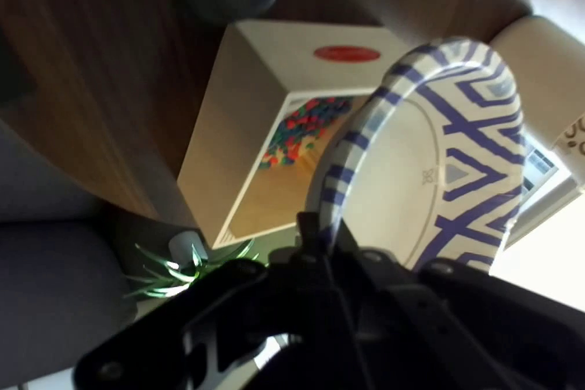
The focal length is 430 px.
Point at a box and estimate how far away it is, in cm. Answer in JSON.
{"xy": [286, 62], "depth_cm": 21.7}
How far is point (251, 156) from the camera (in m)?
0.23
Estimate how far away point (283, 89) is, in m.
0.20
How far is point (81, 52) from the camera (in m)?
0.20
